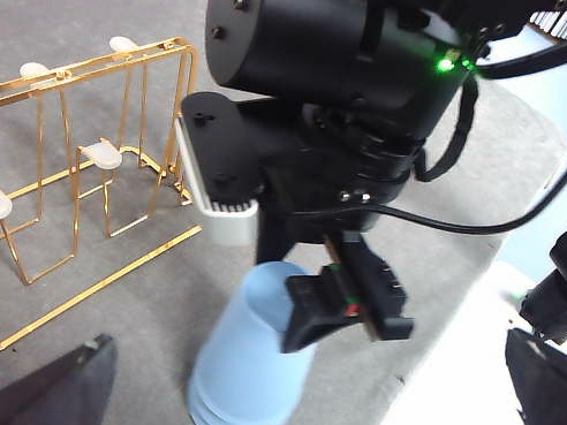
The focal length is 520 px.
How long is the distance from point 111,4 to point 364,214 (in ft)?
2.081

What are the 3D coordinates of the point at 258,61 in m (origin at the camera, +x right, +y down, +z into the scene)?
(-0.010, -0.059, 0.206)

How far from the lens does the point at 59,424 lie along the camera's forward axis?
101 mm

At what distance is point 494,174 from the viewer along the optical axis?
759mm

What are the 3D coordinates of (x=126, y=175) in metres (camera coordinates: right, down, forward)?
(-0.166, -0.039, 0.565)

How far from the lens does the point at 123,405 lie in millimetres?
412

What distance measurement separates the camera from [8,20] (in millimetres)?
673

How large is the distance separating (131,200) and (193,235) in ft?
0.237

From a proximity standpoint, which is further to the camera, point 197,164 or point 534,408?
point 197,164

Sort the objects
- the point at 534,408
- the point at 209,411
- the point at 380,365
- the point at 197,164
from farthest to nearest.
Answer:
1. the point at 380,365
2. the point at 209,411
3. the point at 197,164
4. the point at 534,408

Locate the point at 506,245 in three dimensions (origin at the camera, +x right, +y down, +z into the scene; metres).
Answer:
(0.288, 0.043, 0.661)

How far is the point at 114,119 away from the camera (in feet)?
2.021

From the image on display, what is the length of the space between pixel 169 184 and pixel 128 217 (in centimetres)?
6.3

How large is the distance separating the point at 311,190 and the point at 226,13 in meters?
0.088

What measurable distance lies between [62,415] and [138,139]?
0.532m

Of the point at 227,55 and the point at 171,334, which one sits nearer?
the point at 227,55

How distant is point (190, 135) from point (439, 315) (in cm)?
40.3

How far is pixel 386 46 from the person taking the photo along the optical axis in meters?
0.210

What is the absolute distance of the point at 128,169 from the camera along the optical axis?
57.0 cm

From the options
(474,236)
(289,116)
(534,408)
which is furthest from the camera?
(474,236)

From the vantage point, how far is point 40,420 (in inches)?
3.78

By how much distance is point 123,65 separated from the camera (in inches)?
15.83
